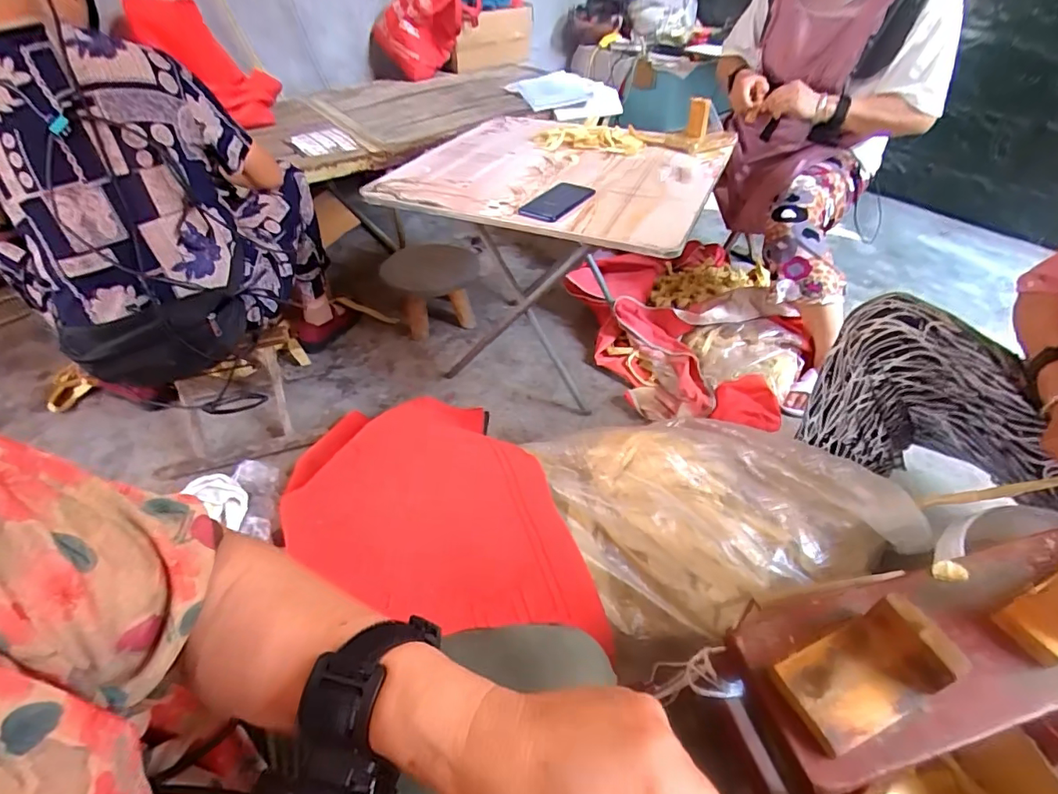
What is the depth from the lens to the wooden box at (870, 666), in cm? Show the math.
Edge pixels: (798, 716), (939, 627)
Physical size parallel to the image plane ≈ 12.1 cm
Apparent size = √((939 − 798)² + (716 − 627)²) = 167 px
Focal length ≈ 500 px
Distance = focal length × physical size ÷ apparent size = 500 × 12.1 ÷ 167 = 36.2 cm
